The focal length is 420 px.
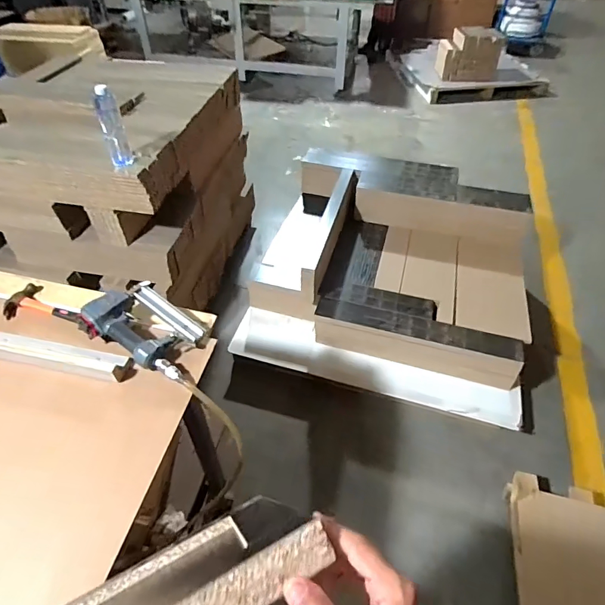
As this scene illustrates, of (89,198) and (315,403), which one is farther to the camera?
(315,403)

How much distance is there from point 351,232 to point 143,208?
1008 millimetres

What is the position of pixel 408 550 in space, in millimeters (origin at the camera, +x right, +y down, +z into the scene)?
(336, 784, 1392)

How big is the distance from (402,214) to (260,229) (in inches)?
35.62

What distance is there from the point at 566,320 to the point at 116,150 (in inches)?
80.56

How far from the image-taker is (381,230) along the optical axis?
79.22 inches

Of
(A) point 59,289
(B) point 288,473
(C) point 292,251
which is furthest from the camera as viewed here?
(C) point 292,251

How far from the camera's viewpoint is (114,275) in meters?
1.587

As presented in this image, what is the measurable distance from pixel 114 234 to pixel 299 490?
43.32 inches

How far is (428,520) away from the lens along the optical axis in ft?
4.694

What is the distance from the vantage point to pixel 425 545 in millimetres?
1393

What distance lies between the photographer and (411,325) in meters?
1.635

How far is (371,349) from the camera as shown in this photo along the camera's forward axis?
168.2 centimetres

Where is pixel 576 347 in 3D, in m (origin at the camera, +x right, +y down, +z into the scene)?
(1.190, 0.190, 1.872)

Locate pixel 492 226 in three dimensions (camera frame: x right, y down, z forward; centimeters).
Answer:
(84.6, -34.1, 188.1)

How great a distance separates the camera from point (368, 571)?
12.81 inches

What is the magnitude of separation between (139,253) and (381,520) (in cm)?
126.9

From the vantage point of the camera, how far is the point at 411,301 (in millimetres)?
1741

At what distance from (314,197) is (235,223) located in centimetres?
45.2

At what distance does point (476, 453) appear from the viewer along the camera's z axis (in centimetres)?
155.5

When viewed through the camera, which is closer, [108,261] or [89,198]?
[89,198]

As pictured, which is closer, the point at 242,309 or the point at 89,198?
the point at 89,198

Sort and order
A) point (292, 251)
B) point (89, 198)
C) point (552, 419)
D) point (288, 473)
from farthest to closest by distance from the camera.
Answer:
point (292, 251) > point (552, 419) > point (288, 473) > point (89, 198)
